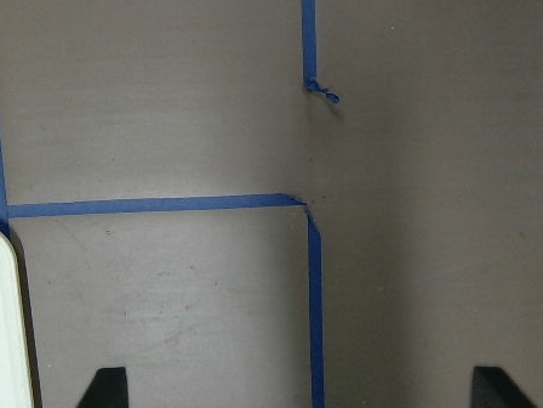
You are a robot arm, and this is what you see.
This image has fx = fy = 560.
Query: how far away is the spot at pixel [175, 126] from the camera in this shot
(A) 421 mm (B) 797 mm
Result: A
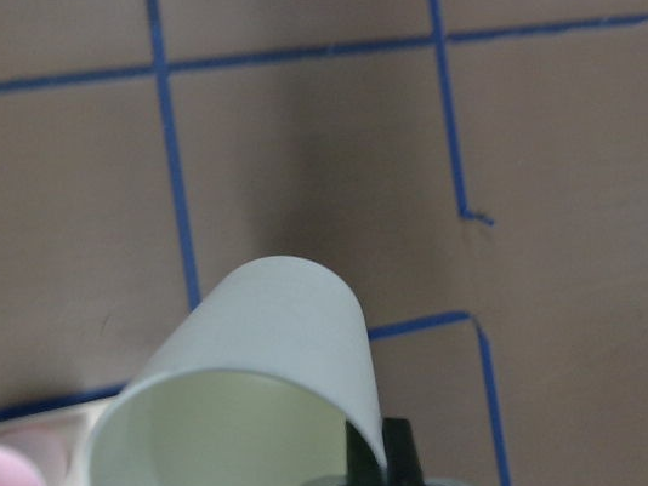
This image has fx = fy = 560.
Query: how far away is the spot at pixel [386, 155] from the camera in this shot
(A) 813 mm (B) 493 mm
Result: B
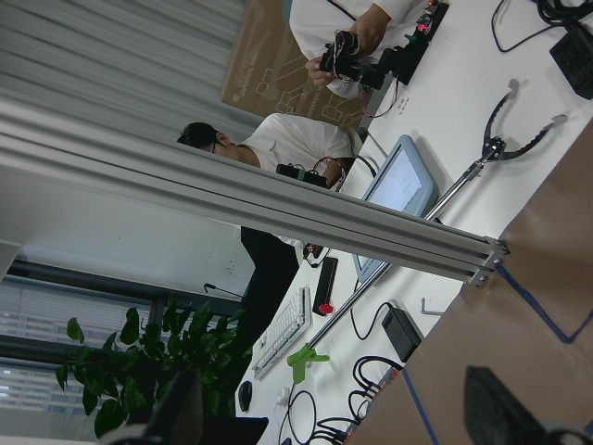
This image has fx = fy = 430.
Query: how far away is the spot at pixel [52, 149] from the camera in this shot
(A) 211 mm (B) 114 mm (C) 389 mm
Result: C
